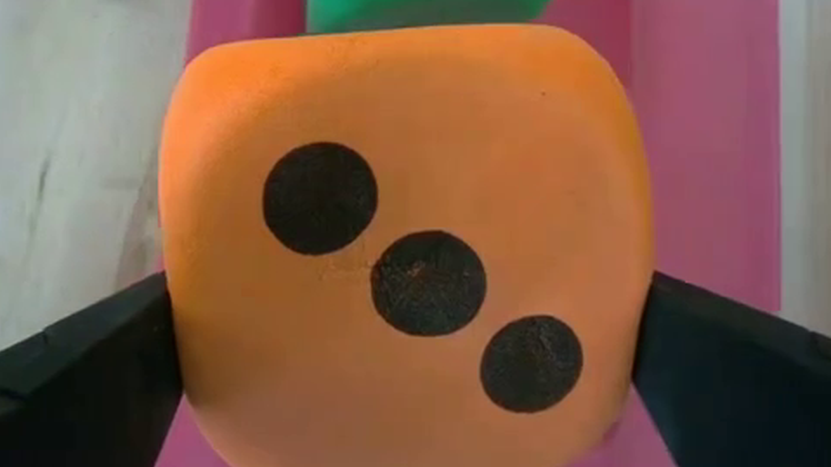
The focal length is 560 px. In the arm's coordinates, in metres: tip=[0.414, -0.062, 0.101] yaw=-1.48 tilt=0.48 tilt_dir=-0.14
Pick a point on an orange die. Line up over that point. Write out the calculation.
Orange die: at (405, 179)
Going straight down, the gripper lands at: (409, 282)
Error right in the picture ≈ -0.007 m
Error up in the picture ≈ 0.017 m
Picture right, in the arm's axes = (cos(yaw), sin(yaw)) = (cos(-1.48), sin(-1.48)) = (0.091, -0.996)
Picture up, in the arm's axes = (-sin(yaw), cos(yaw)) = (0.996, 0.091)
Move = error right × picture right + error up × picture up = -0.007 × (0.091, -0.996) + 0.017 × (0.996, 0.091) = (0.016, 0.009) m
New position = tip + move = (0.414, -0.062) + (0.016, 0.009) = (0.430, -0.053) m
Distance to move = √(0.016² + 0.009²) = 0.018 m
Lined up already (within 0.02 m)? 0.018 < 0.02, so yes
